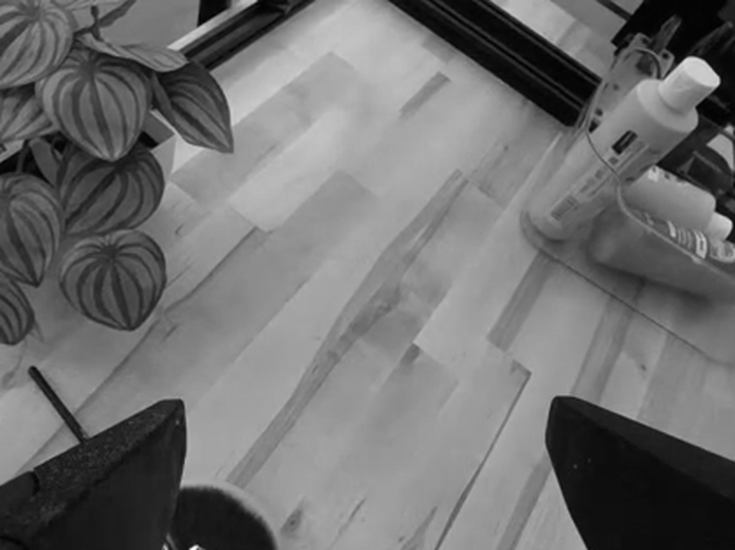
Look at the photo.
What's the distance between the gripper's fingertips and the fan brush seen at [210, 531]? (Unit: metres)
0.239 m
